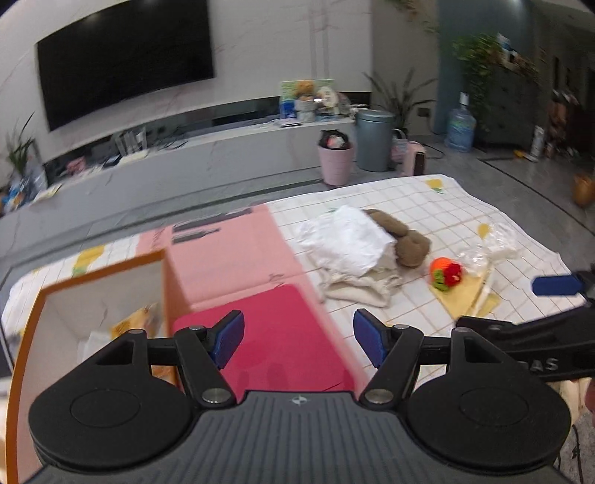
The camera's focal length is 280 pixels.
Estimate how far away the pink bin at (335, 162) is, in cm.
157.7
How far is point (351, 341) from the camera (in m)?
0.324
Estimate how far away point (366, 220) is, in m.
0.384
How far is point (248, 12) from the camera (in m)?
1.264
